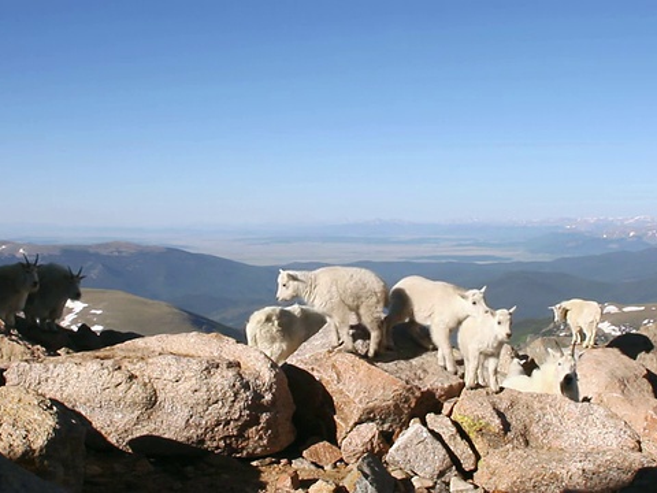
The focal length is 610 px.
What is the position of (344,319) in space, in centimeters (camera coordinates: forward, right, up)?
(1409, 37, -170)

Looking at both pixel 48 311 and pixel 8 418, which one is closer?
pixel 8 418

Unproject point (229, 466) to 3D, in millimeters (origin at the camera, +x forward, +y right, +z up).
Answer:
(10883, -1747, -3892)

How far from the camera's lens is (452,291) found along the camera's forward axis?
47.2ft

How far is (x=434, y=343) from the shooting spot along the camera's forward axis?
46.8ft

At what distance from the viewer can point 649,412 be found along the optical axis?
11671mm

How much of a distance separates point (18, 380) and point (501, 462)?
8991 millimetres

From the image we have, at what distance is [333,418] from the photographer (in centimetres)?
1207

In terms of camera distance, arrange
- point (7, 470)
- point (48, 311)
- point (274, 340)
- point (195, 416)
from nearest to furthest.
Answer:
point (7, 470) < point (195, 416) < point (274, 340) < point (48, 311)

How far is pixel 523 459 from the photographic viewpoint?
34.2 ft

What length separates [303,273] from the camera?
15455 mm

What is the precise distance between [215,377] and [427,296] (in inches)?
222

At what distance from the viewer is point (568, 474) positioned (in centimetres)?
985

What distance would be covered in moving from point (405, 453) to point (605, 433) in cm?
374

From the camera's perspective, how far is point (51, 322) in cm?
2129

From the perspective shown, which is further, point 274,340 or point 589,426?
point 274,340

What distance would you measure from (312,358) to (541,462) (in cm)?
497

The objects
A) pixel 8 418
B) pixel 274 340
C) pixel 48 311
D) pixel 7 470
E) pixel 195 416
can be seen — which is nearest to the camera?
pixel 7 470

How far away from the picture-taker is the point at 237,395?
10.9 meters

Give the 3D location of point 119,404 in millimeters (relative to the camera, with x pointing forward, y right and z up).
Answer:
(11109, -3722, -2833)

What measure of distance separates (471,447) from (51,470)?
705cm

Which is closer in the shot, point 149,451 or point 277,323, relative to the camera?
point 149,451

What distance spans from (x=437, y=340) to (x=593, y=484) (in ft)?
16.0
